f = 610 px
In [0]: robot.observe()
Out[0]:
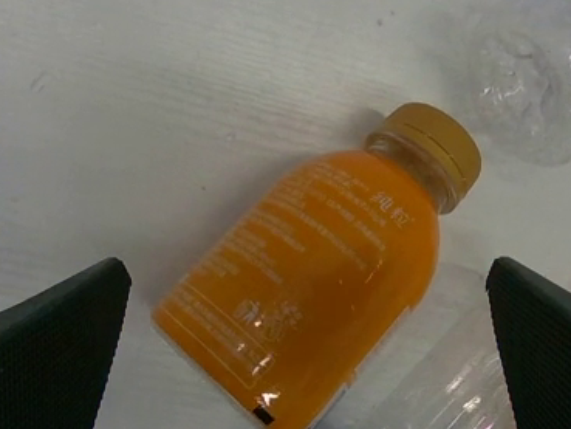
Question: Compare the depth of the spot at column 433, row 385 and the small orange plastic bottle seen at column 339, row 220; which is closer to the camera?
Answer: The small orange plastic bottle seen at column 339, row 220.

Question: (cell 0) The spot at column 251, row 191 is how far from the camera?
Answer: ~0.23 m.

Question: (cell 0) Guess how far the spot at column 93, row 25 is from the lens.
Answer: ~0.21 m.

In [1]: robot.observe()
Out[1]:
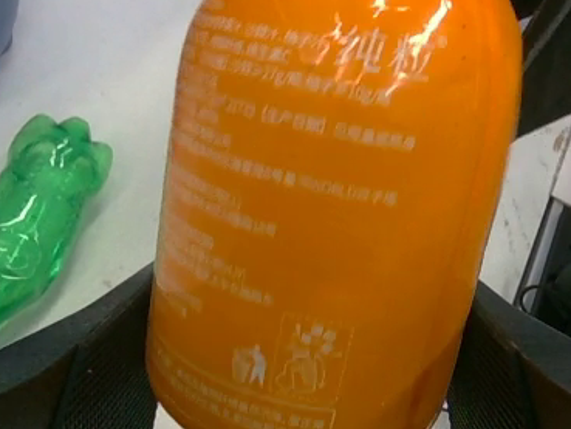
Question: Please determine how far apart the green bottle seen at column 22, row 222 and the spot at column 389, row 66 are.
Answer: ~0.33 m.

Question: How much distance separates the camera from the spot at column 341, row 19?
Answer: ~0.08 m.

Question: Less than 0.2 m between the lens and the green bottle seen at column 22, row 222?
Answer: Nope.

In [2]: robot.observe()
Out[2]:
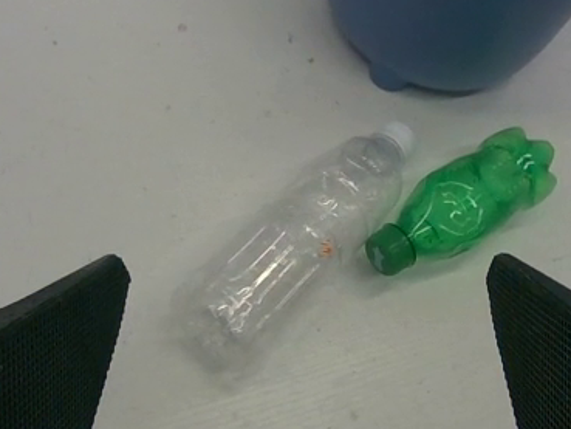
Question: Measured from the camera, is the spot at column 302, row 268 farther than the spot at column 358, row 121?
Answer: Nope.

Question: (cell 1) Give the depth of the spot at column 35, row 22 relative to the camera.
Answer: ~0.50 m.

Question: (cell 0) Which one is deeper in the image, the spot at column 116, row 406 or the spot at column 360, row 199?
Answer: The spot at column 116, row 406.

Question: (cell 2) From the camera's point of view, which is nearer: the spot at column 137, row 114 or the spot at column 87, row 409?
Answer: The spot at column 87, row 409.

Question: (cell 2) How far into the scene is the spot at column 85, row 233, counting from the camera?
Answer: ~0.40 m.

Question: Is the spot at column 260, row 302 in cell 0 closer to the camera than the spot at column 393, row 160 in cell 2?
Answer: Yep.

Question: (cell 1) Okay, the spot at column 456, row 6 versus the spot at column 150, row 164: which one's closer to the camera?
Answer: The spot at column 456, row 6.

